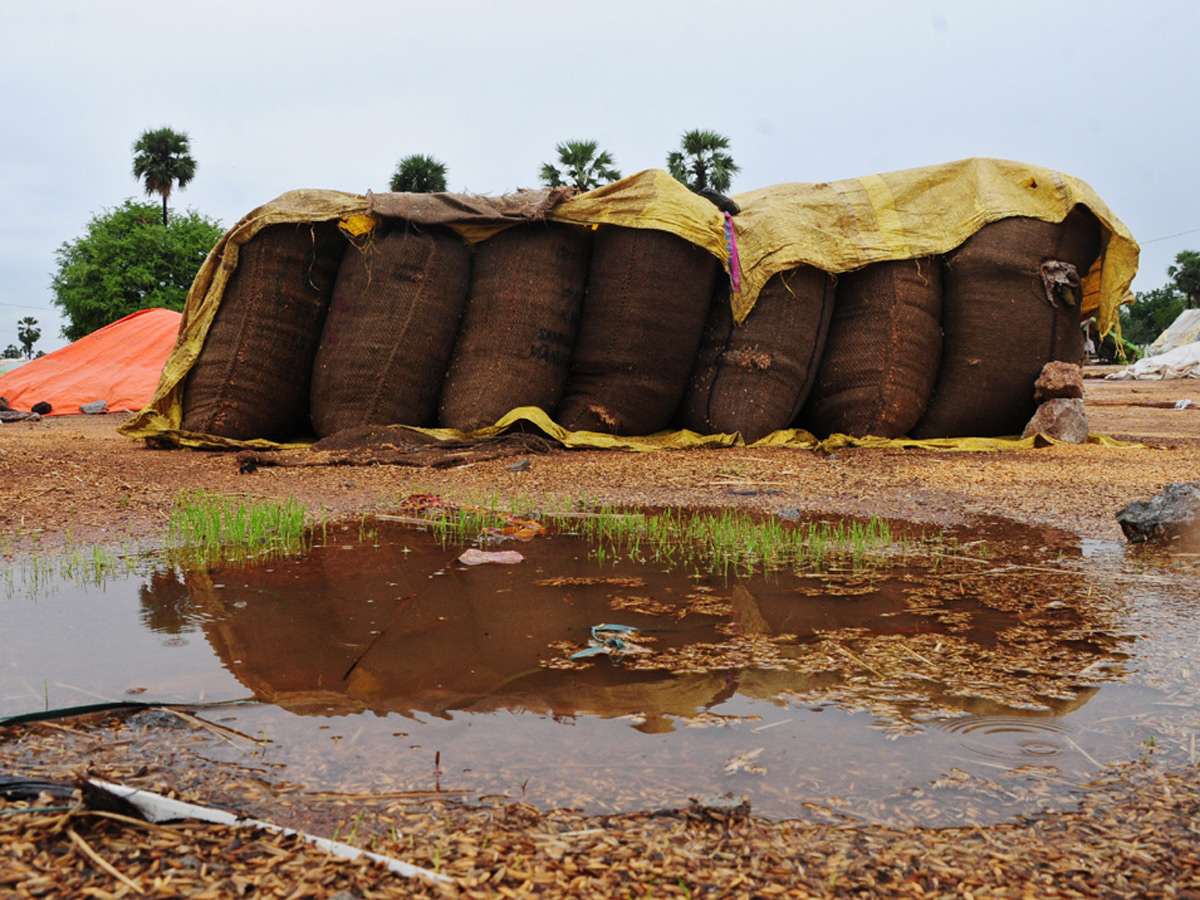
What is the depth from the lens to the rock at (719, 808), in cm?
129.0
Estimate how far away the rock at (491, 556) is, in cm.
302.2
